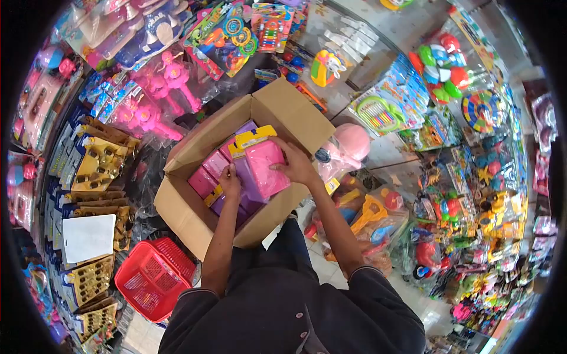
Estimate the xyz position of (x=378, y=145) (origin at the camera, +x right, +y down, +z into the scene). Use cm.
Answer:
(70.3, -28.0, 123.2)

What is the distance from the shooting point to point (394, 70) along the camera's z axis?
468 millimetres

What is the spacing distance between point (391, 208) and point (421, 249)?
876 millimetres

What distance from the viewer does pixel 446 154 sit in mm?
666

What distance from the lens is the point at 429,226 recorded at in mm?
1105

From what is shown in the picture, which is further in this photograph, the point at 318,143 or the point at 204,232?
the point at 318,143

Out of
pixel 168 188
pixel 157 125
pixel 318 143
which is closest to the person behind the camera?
pixel 157 125

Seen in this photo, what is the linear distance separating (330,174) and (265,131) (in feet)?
1.703

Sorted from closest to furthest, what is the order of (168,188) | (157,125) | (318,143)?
(157,125)
(168,188)
(318,143)

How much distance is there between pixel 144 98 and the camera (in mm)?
364

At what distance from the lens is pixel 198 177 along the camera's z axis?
2.507 feet

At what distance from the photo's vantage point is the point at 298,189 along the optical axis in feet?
2.348

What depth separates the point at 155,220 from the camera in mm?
922

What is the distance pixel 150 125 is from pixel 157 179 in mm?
564

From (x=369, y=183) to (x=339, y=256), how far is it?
1426mm

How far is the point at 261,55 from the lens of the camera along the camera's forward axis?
84.2 cm

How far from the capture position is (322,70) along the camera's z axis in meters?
0.604

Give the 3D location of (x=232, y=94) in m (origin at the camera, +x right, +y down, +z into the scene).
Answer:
(-0.284, -0.473, 0.866)

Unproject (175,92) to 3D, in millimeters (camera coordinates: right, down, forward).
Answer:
(-445, -365, 569)

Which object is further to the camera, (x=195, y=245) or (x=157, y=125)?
(x=195, y=245)

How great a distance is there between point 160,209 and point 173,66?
1.677 feet

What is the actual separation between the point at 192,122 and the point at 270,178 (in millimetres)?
1119

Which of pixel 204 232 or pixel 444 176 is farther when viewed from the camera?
pixel 444 176
